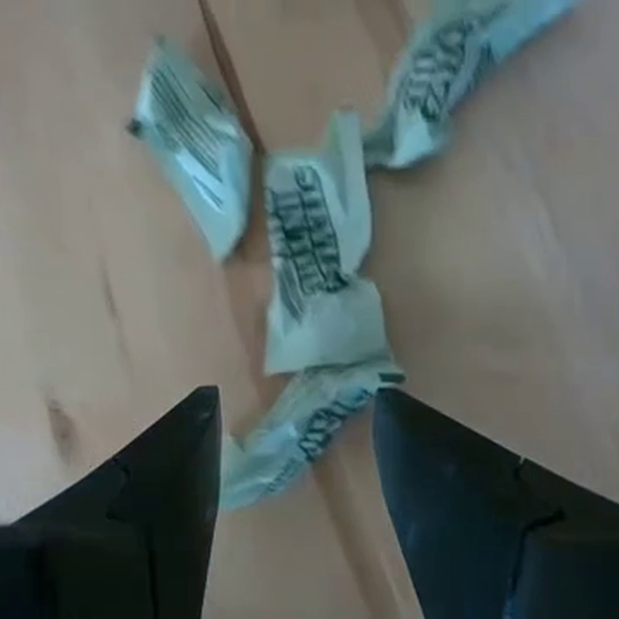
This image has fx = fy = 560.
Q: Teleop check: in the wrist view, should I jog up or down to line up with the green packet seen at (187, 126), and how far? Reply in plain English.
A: 5 cm up relative to the gripper axis.
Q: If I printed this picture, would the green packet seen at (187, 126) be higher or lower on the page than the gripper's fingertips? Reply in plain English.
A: The green packet seen at (187, 126) is higher in the picture.
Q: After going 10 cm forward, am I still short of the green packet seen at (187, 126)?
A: No.
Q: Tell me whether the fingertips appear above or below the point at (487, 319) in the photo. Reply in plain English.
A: In the photo, the fingertips are below the point at (487, 319).
